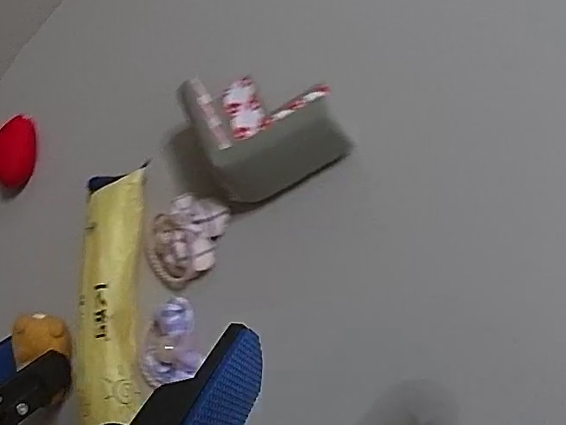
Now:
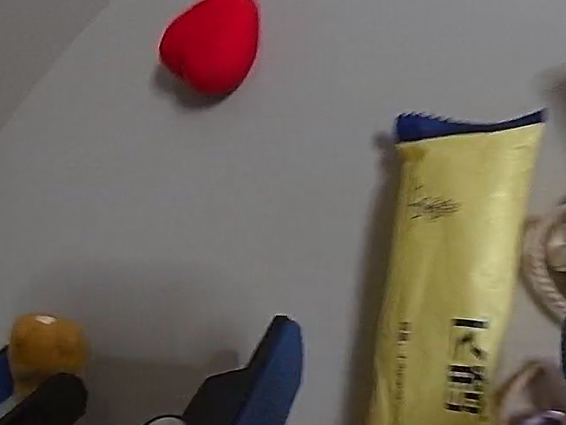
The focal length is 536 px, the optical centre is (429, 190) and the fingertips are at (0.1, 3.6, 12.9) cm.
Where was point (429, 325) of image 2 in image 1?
[89, 293]
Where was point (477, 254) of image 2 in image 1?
[104, 248]
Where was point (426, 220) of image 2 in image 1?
[88, 235]
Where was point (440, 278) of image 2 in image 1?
[92, 266]
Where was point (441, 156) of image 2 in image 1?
[94, 198]
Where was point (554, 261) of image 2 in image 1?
[157, 248]
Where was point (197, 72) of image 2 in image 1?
[3, 174]
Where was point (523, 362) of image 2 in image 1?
[153, 313]
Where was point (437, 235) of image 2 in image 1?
[91, 243]
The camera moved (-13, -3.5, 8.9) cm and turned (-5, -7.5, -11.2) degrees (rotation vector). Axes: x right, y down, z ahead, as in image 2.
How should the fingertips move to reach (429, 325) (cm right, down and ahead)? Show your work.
In image 1: (89, 293)
Lens distortion: too large to triangulate
Estimated depth: about 13.3 cm
Right of the camera = (x - centre x) * depth / focal length = (429 - 429) * 13.3 / 536 = 0.0 cm
Down from the camera = (y - centre y) * depth / focal length = (325 - 190) * 13.3 / 536 = 3.3 cm
From the fingertips = (right, down, depth) - fingertips = (0.0, 3.3, 13.3) - (0.1, 3.6, 12.9) = (-0.1, -0.3, 0.4) cm
If I closed now, would that point be between the fingertips? yes
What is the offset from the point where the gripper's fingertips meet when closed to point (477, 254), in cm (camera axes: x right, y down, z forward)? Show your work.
In image 1: (104, 248)
Lens distortion: too large to triangulate
Estimated depth: about 13.4 cm
Right of the camera = (x - centre x) * depth / focal length = (477 - 429) * 13.4 / 536 = 1.2 cm
Down from the camera = (y - centre y) * depth / focal length = (254 - 190) * 13.4 / 536 = 1.6 cm
From the fingertips = (right, down, depth) - fingertips = (1.2, 1.6, 13.4) - (0.1, 3.6, 12.9) = (1.1, -2.0, 0.5) cm
If I closed now, would that point be between the fingertips? no
